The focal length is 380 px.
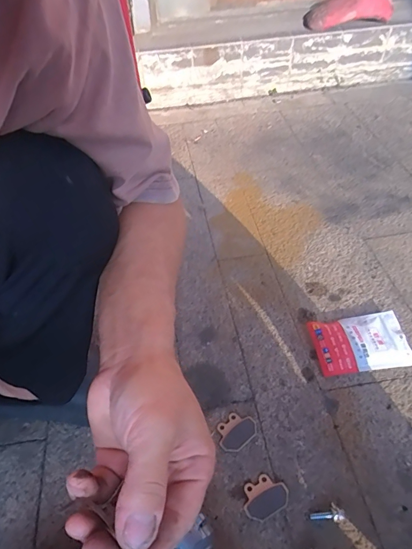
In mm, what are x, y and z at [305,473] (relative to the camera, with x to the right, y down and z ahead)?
(127, 256, 469)

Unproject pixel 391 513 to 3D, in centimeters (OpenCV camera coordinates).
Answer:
(22.1, 28.5, 43.2)

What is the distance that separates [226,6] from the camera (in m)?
1.07

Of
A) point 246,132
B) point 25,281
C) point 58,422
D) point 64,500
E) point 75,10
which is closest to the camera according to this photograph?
point 75,10

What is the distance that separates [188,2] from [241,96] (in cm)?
26.7

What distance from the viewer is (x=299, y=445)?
49.2 cm

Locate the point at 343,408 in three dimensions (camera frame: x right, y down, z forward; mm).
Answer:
(195, 191, 527)

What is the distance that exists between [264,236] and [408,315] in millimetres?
299

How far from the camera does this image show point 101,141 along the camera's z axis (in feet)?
0.86

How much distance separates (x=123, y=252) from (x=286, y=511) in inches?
14.47

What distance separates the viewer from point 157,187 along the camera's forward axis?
33.7cm

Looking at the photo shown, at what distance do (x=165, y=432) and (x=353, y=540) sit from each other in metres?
0.36

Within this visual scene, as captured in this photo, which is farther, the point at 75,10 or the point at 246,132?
the point at 246,132

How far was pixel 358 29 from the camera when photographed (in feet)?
3.54

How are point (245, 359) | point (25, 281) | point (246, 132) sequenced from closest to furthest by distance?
point (25, 281) < point (245, 359) < point (246, 132)

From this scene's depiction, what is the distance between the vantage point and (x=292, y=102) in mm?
1143

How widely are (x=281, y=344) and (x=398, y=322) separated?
0.637 ft

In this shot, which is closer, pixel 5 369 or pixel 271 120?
pixel 5 369

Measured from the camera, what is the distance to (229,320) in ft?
2.10

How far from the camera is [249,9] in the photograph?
1.09 meters

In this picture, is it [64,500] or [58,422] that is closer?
[64,500]

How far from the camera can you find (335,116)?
1.07 metres

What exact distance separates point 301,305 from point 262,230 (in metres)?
0.20
